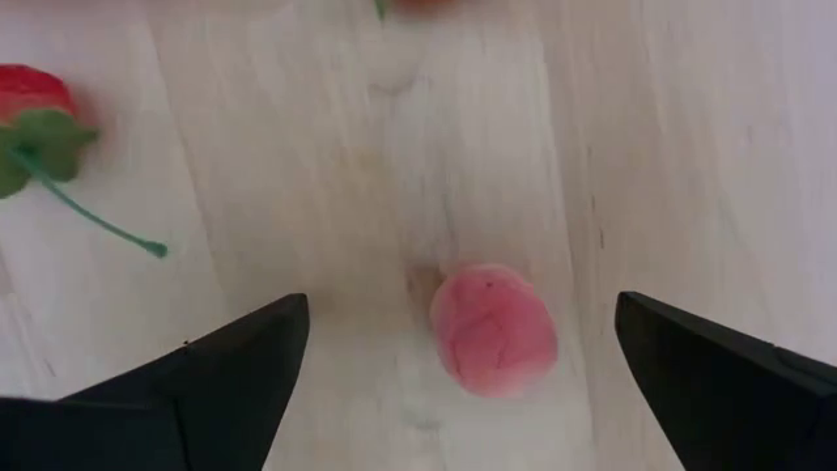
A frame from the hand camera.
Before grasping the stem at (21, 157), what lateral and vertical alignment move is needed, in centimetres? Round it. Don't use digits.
Left nine centimetres, then up four centimetres.
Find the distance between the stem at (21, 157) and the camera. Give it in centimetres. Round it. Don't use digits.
Nine centimetres.
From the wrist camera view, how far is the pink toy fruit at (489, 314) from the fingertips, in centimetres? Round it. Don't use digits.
One centimetre.
